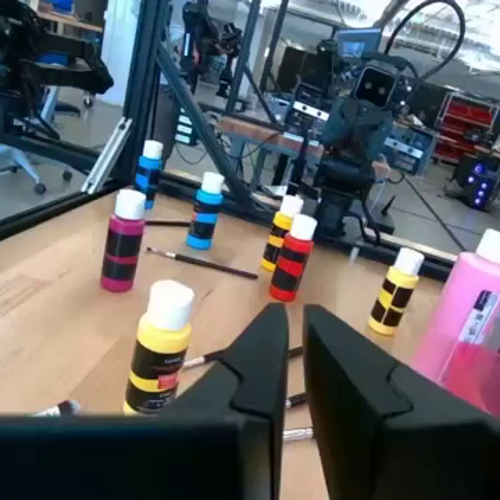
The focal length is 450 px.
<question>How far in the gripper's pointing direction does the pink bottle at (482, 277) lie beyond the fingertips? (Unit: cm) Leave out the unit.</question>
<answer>25.0</answer>
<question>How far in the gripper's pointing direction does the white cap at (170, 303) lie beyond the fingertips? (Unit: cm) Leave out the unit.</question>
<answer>15.0</answer>
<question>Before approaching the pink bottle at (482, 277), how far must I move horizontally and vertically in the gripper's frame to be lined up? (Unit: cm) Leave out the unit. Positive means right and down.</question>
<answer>18.0, 10.2</answer>
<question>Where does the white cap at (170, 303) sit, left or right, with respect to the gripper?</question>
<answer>left</answer>
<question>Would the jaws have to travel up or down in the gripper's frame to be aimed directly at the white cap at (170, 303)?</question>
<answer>down</answer>
